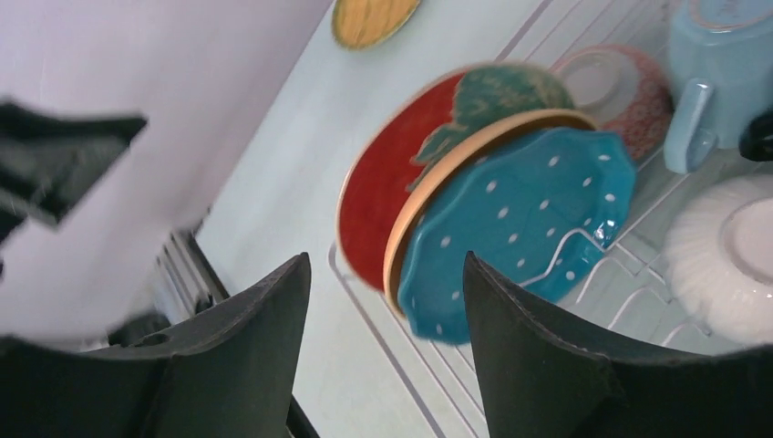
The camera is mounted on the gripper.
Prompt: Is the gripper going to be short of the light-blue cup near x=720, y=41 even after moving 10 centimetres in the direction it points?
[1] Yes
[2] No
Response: 1

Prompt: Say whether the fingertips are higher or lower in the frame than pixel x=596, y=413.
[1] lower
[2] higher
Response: 2

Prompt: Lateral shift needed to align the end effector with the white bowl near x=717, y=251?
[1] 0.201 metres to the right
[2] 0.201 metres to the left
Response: 1

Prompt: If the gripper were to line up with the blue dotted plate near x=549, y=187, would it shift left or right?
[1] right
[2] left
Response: 1

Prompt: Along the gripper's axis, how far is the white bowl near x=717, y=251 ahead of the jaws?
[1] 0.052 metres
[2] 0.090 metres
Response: 1

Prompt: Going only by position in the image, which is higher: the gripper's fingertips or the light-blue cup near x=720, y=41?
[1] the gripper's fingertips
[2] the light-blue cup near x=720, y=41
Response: 2

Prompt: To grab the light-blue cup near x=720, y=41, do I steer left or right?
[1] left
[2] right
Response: 2

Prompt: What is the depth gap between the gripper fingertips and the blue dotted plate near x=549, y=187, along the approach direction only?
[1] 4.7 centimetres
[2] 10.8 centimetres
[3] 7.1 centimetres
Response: 2

